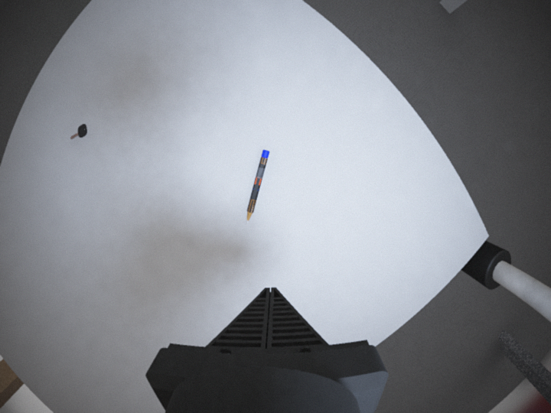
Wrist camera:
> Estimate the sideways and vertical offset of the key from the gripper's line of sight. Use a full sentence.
You point straight at the key after moving 35.2 cm left and 16.1 cm up.
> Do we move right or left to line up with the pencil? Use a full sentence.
The side of the gripper that the pencil is on is the left.
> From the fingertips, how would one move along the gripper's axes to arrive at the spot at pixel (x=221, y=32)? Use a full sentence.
To touch the spot at pixel (x=221, y=32), the robot must shift its gripper 8.2 cm left, 29.5 cm up and 20.2 cm forward.
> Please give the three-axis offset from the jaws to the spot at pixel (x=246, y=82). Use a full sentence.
The TCP reaches the spot at pixel (x=246, y=82) after a tool-frame translation of 4.1 cm left, 20.4 cm up and 20.1 cm forward.
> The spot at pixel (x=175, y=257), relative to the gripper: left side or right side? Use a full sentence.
Compared with the jaws, the spot at pixel (x=175, y=257) is off to the left.
